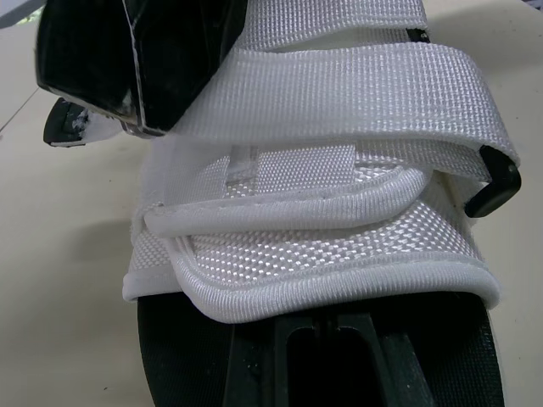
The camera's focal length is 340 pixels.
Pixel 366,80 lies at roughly 0.070 m from the camera.
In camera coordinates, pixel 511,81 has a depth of 0.156 m.
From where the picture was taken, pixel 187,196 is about 0.073 m away.
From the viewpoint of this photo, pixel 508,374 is 0.079 m away.
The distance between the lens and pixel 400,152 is 0.069 m.
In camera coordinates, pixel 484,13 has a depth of 0.204 m.
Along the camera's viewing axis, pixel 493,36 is 0.186 m out.
